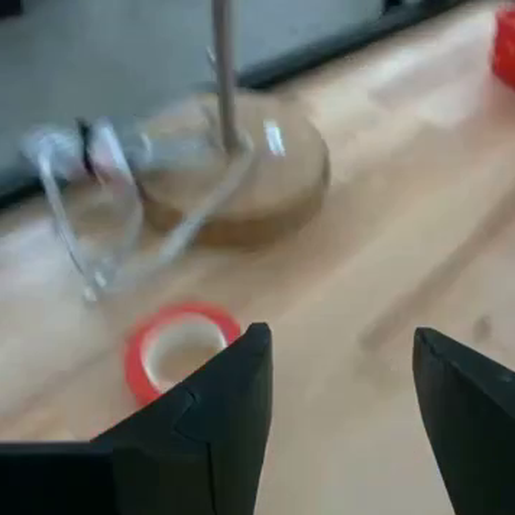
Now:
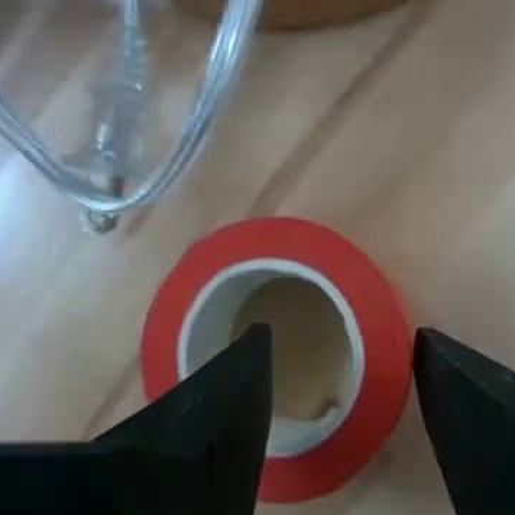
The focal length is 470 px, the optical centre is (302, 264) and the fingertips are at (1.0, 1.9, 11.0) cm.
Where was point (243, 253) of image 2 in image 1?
[183, 316]
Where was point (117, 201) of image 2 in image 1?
[107, 286]
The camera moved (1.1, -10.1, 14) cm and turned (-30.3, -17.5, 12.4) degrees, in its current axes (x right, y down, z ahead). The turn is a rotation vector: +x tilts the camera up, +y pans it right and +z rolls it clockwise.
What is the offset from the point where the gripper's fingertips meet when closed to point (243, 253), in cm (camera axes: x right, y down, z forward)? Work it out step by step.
In image 1: (183, 316)
Lens distortion: small
Without the rotation = (183, 316) rotated by (30.3, 17.5, -12.4) degrees = (314, 68)
Shift in y = 68 - 253 = -185 px
Pixels from centre = 68 - 264 = -196 px
Depth = (focal length × move down - pixels from centre × move ahead) / shift = (470 × (-10.1) - (-196) × 14) / (-185) = (-4747 - (-2744)) / (-185) = -2003 / (-185) = 10.8 cm
Right of the camera = (x - centre x) × depth / focal length = (243 - 302) × 10.8 / 470 = -1.4 cm
Down from the camera = (y - centre y) × depth / focal length = (253 - 264) × 10.8 / 470 = -0.3 cm
From the fingertips = (right, down, depth) - fingertips = (-1.4, -0.3, 10.8) - (1.0, 1.9, 11.0) = (-2.4, -2.2, -0.2) cm
Between the fingers? no
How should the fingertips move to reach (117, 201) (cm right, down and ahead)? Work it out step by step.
In image 1: (107, 286)
Lens distortion: small
Without the rotation = (107, 286) rotated by (30.3, 17.5, -12.4) degrees = (233, 56)
Shift in y = 56 - 201 = -145 px
Pixels from centre = 56 - 264 = -208 px
Depth = (focal length × move down - pixels from centre × move ahead) / shift = (470 × (-10.1) - (-208) × 14) / (-145) = (-4747 - (-2912)) / (-145) = -1835 / (-145) = 12.7 cm
Right of the camera = (x - centre x) × depth / focal length = (117 - 302) × 12.7 / 470 = -5.0 cm
Down from the camera = (y - centre y) × depth / focal length = (201 - 264) × 12.7 / 470 = -1.7 cm
From the fingertips = (right, down, depth) - fingertips = (-5.0, -1.7, 12.7) - (1.0, 1.9, 11.0) = (-6.0, -3.6, 1.7) cm
Between the fingers? no
